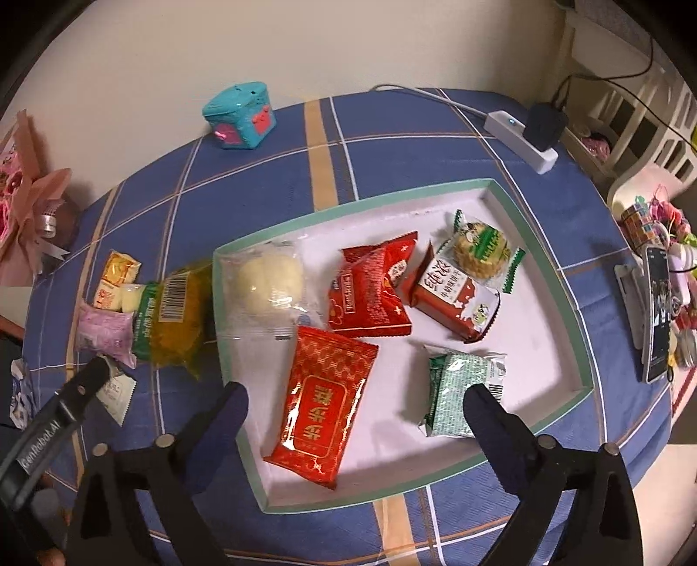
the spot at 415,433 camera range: 0.19 m
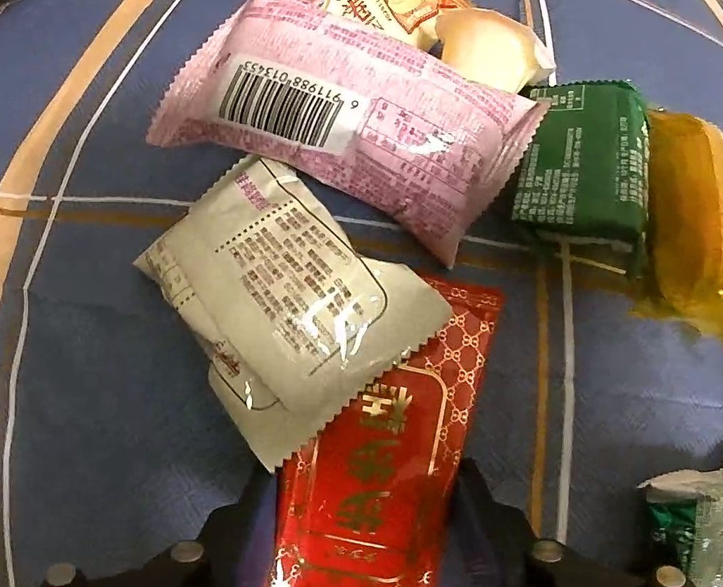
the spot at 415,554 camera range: 0.09 m
